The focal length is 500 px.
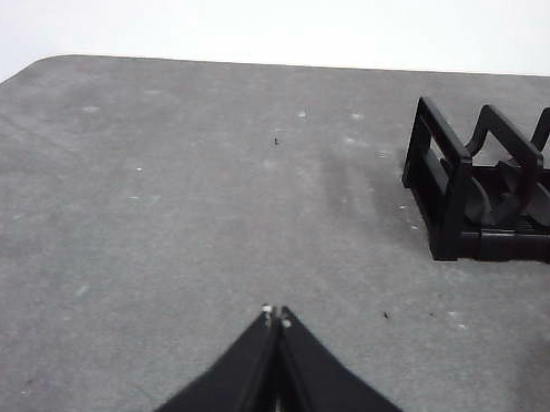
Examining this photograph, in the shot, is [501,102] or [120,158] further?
[501,102]

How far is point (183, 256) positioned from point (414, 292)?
15.6cm

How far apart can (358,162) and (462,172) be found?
6.64 inches

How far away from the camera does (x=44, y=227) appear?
1.207ft

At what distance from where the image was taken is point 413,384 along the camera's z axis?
26.2 cm

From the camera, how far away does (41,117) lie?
1.772 ft

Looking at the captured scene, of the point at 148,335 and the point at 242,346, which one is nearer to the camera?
the point at 242,346

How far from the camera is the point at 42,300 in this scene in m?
0.30

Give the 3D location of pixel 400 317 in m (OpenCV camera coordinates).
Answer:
(0.077, 0.068, 0.305)

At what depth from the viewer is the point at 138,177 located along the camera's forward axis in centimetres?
43.8

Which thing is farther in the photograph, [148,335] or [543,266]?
[543,266]

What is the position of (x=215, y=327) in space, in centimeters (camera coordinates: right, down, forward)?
(-3.4, 7.0, 29.0)

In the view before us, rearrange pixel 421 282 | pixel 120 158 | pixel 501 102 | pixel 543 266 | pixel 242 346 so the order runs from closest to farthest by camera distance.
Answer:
pixel 242 346, pixel 421 282, pixel 543 266, pixel 120 158, pixel 501 102

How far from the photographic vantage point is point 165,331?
285 mm

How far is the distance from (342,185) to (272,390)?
34.5cm

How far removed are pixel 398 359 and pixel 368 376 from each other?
2.2 cm

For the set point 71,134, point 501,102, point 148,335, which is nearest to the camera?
point 148,335

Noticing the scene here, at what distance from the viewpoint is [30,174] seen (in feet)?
1.43

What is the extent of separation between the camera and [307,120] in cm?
57.3

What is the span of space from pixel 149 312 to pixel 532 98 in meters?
0.60

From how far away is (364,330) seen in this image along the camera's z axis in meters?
0.29

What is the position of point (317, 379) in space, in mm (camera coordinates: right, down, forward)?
(8, 31, 90)

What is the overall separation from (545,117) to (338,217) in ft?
0.63
